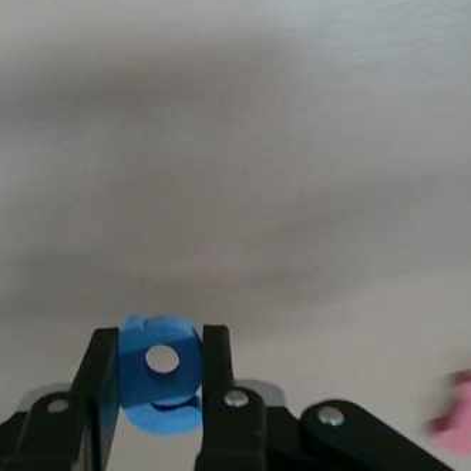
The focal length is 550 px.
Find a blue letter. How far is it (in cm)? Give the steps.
Pixel: (160, 414)
Endpoints: (159, 316), (159, 434)
Span in the image = 434 − 316 = 118 px
Physical span ≈ 3.2 cm
Depth = focal length × physical span / span in the image = 550 × 3.2 / 118 = 14.9 cm
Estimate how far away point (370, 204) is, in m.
0.20
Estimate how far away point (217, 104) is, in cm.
19.7
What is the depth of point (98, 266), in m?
0.21
